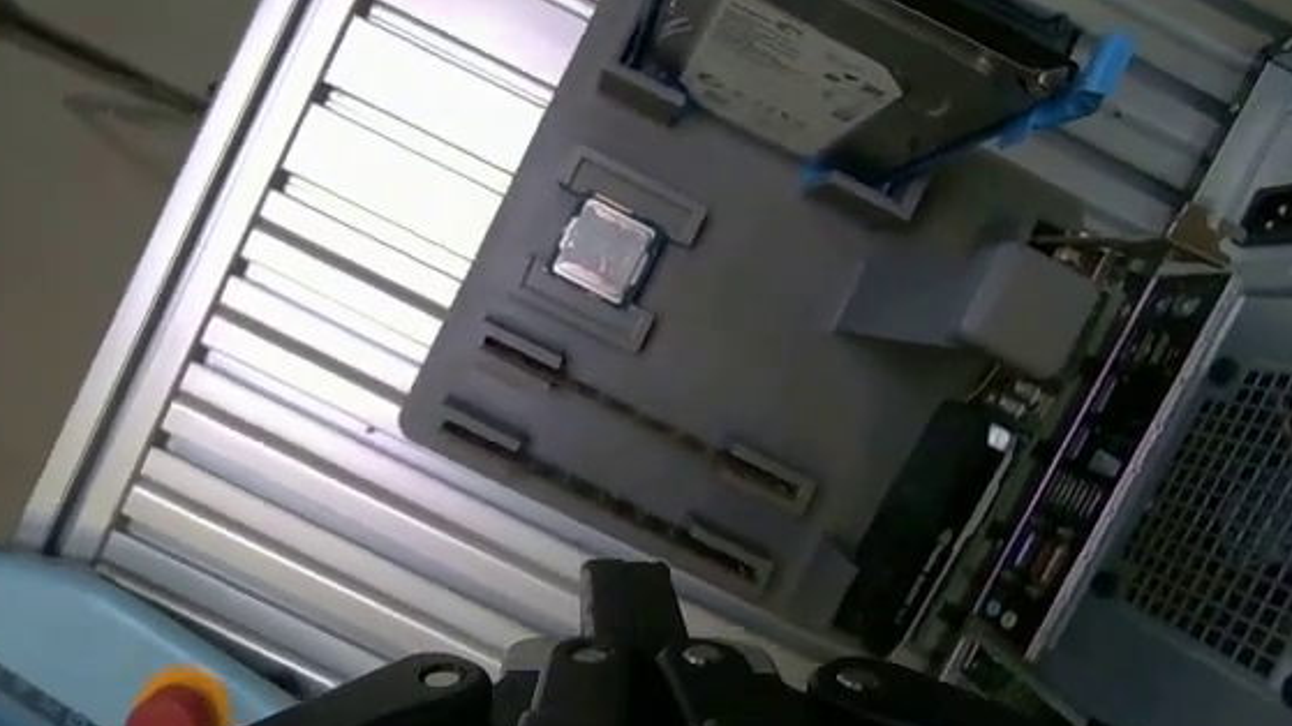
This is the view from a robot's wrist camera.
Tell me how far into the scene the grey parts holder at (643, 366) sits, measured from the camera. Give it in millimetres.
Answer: About 370 mm
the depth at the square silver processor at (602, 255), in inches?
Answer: About 14.1 in
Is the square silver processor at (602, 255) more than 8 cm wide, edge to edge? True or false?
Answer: False
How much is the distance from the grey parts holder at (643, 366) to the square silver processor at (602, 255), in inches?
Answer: About 1.9 in
